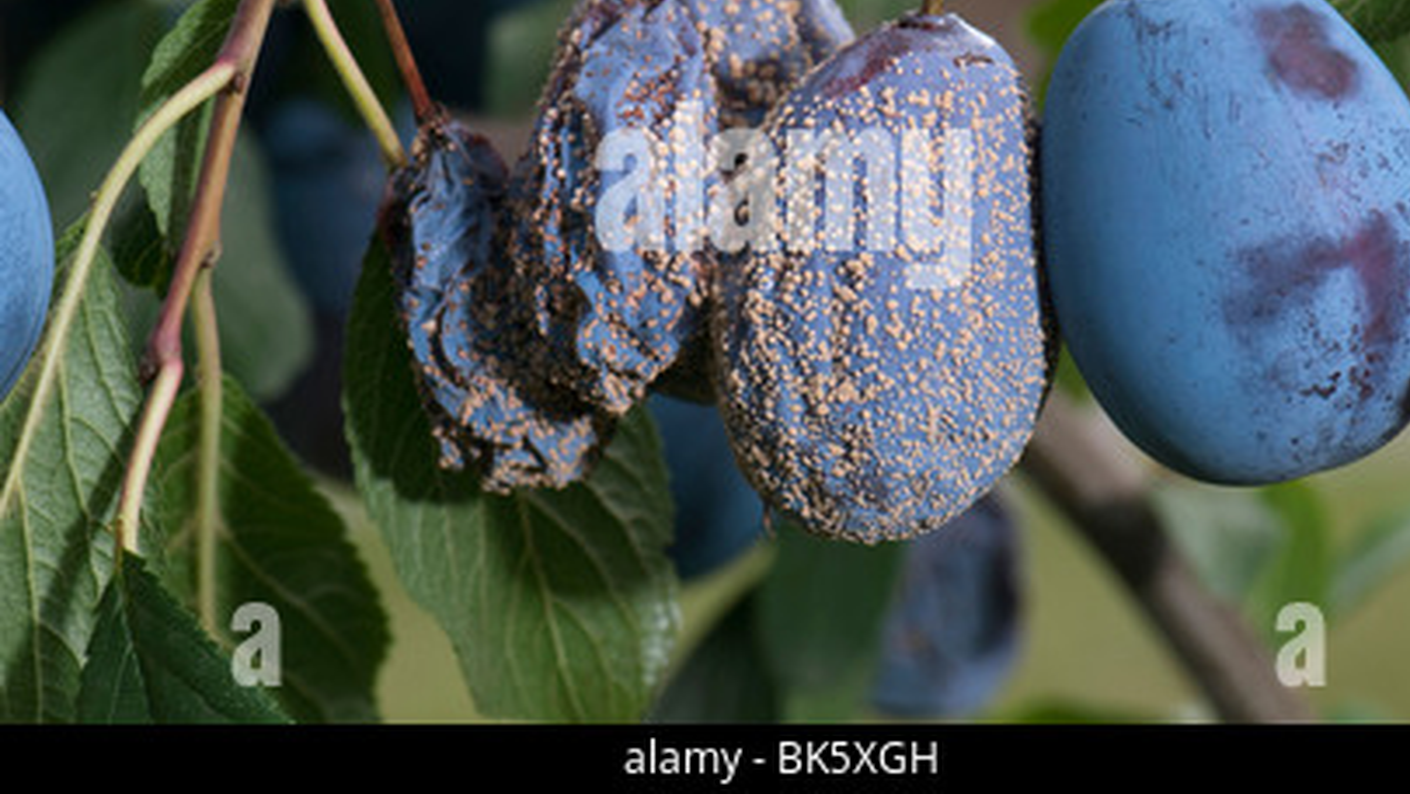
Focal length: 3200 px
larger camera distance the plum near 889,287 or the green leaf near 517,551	the green leaf
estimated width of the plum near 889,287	1.0 inches
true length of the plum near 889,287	1.7 inches
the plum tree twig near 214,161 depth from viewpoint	10.7 inches
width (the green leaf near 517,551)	1.1 inches
